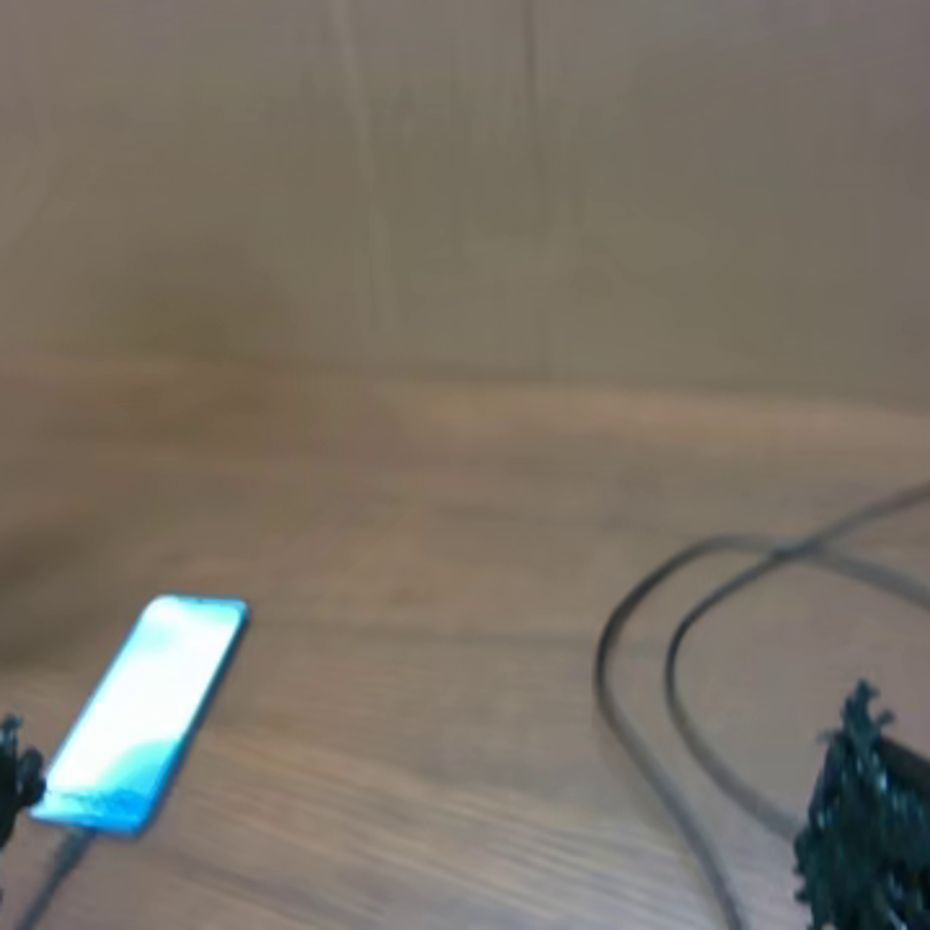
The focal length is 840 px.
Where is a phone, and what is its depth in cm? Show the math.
Location: (112, 771)
Edge pixels: (85, 824), (198, 597)
Size in the image = √((198 − 85)² + (824 − 597)²) = 254 px
Physical size ≈ 15.7 cm
Depth = focal length × physical size ÷ size in the image = 840 × 15.7 ÷ 254 = 51.9 cm
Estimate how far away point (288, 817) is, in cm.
44.6
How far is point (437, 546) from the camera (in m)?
0.588
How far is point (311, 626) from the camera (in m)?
0.549
